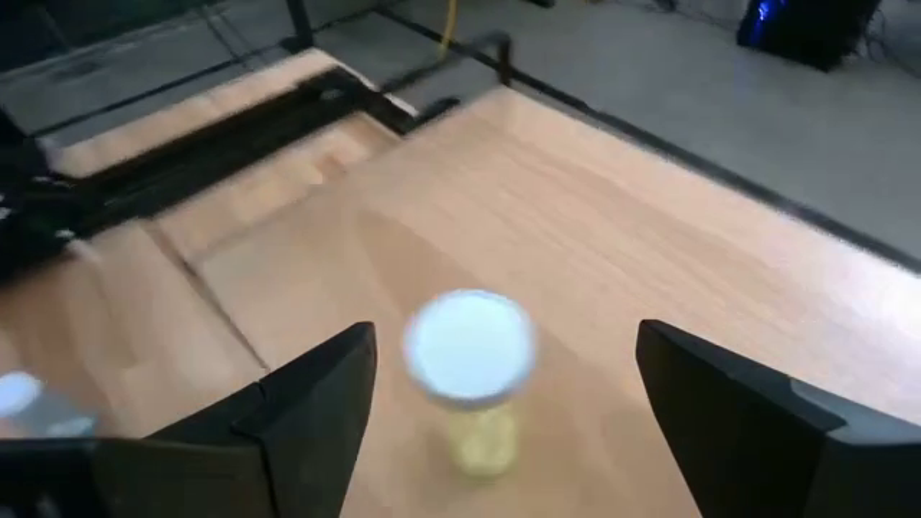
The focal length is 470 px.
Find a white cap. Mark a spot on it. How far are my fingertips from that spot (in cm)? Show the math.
Where the fingertips would meet: at (515, 338), depth ~ 10.9 cm
White cap: at (20, 387), depth ~ 26.7 cm
Forward = object depth - fingertip depth = 26.7 - 10.9 = 15.8 cm
Right of the fingertips ~ -27.0 cm
Down from the fingertips ~ 5.6 cm
Distance = sqrt(forward**2 + right**2 + down**2) = sqrt(15.8**2 + (-27.0)**2 + 5.6**2) = 31.8 cm
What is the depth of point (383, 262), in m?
0.19
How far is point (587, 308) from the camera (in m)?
0.17
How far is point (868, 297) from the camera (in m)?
0.17
